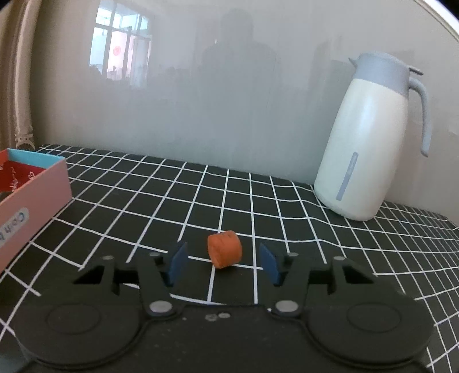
From the black checked cloth at column 258, row 201 to the orange chunk at column 224, row 249 it is 14.1 centimetres.
The width across the orange chunk works out to 3.0 centimetres.
Between the black checked cloth and the orange chunk, the more distant from the lens is the black checked cloth.
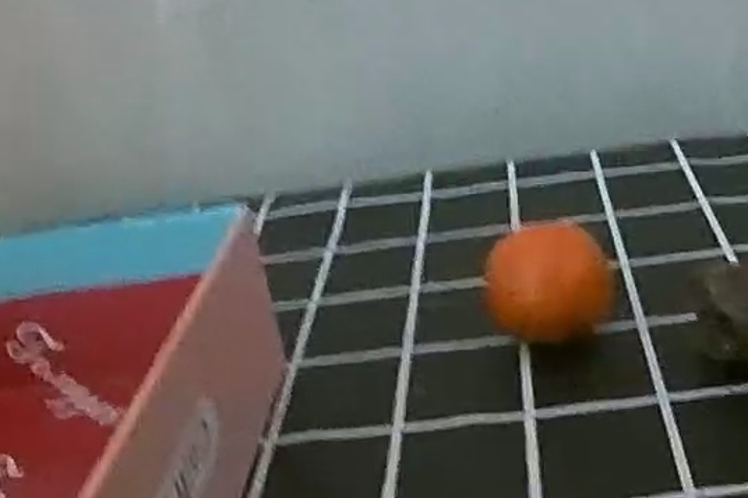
From the red box at column 190, row 441 to the loose orange fruit at column 549, row 281 it is 12.3 centimetres.
The width across the loose orange fruit works out to 4.1 centimetres.
Between the loose orange fruit and the red box, the more distant from the lens is the loose orange fruit.
